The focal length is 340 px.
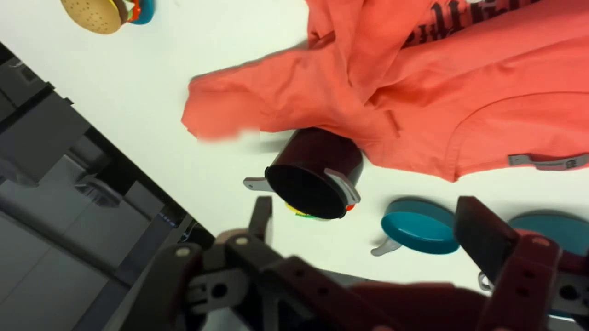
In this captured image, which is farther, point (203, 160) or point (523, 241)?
point (203, 160)

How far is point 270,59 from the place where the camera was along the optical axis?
1.303 feet

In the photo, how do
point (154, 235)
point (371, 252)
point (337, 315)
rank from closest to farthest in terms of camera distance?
point (337, 315)
point (371, 252)
point (154, 235)

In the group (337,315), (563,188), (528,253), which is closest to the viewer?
(337,315)

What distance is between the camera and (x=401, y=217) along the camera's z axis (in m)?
0.551

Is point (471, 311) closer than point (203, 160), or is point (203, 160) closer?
point (471, 311)

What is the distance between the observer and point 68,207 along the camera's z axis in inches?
95.54

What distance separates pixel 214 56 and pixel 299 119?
137 millimetres

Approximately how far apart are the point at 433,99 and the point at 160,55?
36.7 cm

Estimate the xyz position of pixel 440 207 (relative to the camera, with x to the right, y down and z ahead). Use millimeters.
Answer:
(216, 62, 500)

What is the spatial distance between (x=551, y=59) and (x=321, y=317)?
0.314 meters

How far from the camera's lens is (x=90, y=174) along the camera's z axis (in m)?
2.475

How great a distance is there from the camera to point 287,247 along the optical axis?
0.897 meters

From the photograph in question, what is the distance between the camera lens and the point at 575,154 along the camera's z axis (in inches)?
13.37

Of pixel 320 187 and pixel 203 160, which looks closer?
pixel 320 187

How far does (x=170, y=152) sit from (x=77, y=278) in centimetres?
243.6

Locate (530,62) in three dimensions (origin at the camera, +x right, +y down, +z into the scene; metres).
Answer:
(0.201, -0.088, 0.287)

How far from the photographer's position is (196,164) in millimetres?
716

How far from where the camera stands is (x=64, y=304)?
2453 mm

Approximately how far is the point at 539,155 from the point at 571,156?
0.026 m

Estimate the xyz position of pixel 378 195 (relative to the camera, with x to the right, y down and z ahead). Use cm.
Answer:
(13.4, 4.7, 53.9)

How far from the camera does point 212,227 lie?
1034 mm

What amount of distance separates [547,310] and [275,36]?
0.355 meters
